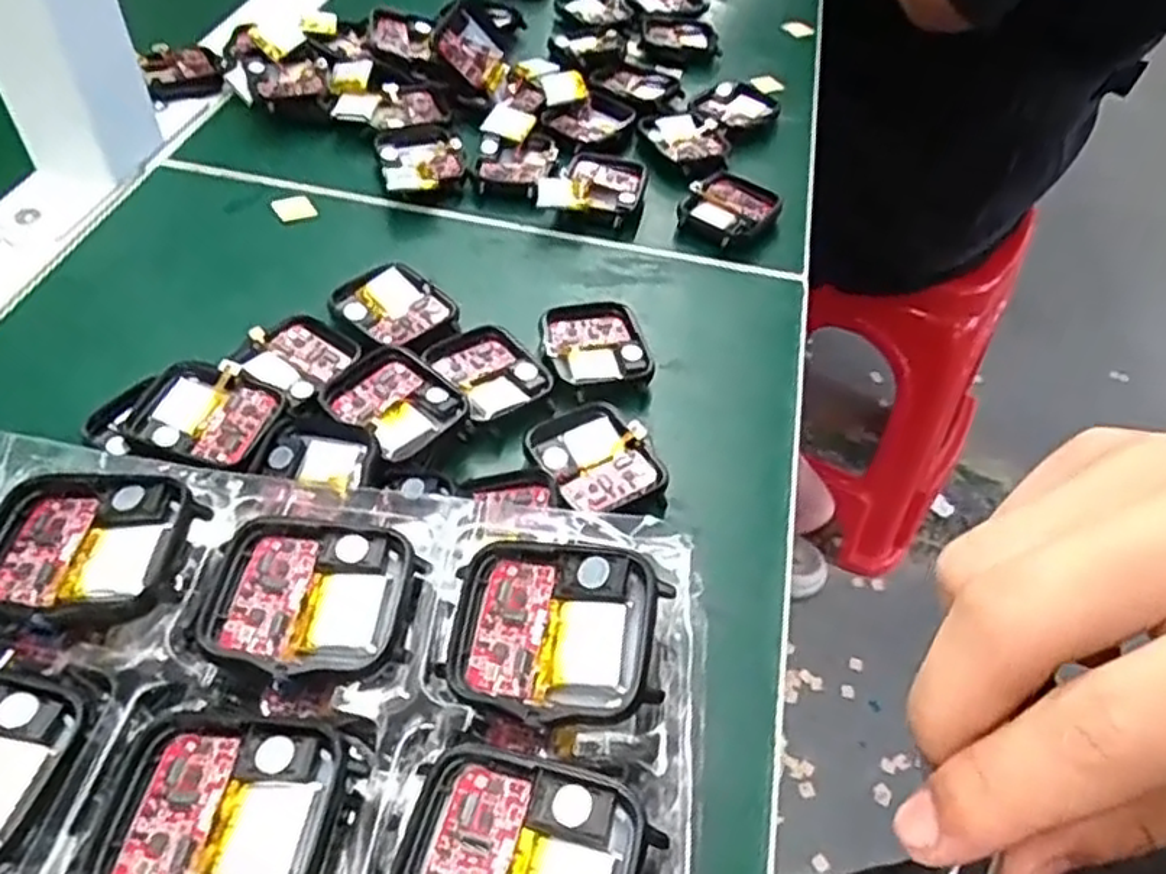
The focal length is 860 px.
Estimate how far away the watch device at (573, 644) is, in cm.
18.4
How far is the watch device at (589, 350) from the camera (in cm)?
32.4
